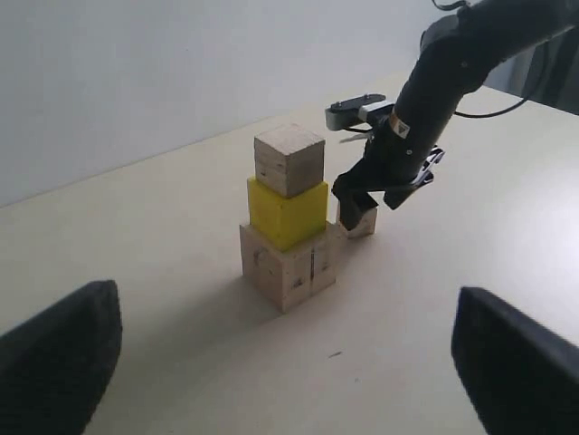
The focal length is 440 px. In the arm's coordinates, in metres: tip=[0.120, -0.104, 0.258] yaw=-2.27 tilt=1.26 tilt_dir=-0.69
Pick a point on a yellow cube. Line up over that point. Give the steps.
Yellow cube: pixel (288, 221)
Spot straight below the gripper: below the picture
Offset right in the picture ≈ -0.004 m
Offset up in the picture ≈ 0.252 m
Picture right, in the arm's axes = (cos(yaw), sin(yaw)) = (cos(-2.27), sin(-2.27)) = (-0.644, -0.765)
Picture up, in the arm's axes = (-sin(yaw), cos(yaw)) = (0.765, -0.644)
Move = offset right × picture right + offset up × picture up = -0.004 × (-0.644, -0.765) + 0.252 × (0.765, -0.644) = (0.195, -0.159) m
Goal = tip + move = (0.120, -0.104) + (0.195, -0.159) = (0.315, -0.263) m
Length of the move = √(0.195² + (-0.159)²) = 0.252 m
Lined up already (within 0.02 m)? 0.252 ≥ 0.02, so no
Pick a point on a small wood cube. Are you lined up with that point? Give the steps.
Small wood cube: pixel (288, 151)
Spot straight below the gripper: below the picture
Offset right in the picture ≈ -0.004 m
Offset up in the picture ≈ 0.269 m
Picture right, in the arm's axes = (cos(yaw), sin(yaw)) = (cos(-2.27), sin(-2.27)) = (-0.644, -0.765)
Picture up, in the arm's axes = (-sin(yaw), cos(yaw)) = (0.765, -0.644)
Move = offset right × picture right + offset up × picture up = -0.004 × (-0.644, -0.765) + 0.269 × (0.765, -0.644) = (0.208, -0.170) m
Goal = tip + move = (0.120, -0.104) + (0.208, -0.170) = (0.328, -0.274) m
Length of the move = √(0.208² + (-0.170)²) = 0.269 m
Lined up (within 0.02 m)? 0.269 ≥ 0.02, so no
